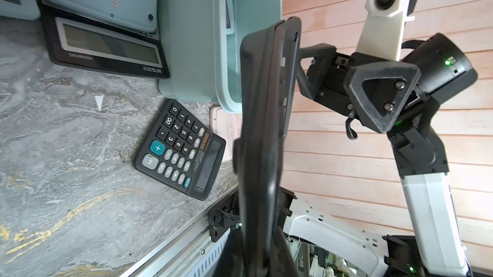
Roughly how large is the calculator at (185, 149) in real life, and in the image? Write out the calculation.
True span ≈ 14.1 cm
Edges: (150, 131), (219, 168)
Span in the image = √((219 − 150)² + (168 − 131)²) = 78 px
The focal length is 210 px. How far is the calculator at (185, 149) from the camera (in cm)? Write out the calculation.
Distance from the camera = focal length × true span / span in the image = 210 × 14.1 / 78 = 38.0 cm
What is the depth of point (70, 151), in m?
0.231
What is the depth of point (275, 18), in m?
0.413
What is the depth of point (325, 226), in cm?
41.9
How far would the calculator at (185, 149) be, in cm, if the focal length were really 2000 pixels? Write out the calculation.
Distance from the camera = focal length × true span / span in the image = 2000 × 14.1 / 78 = 361.5 cm
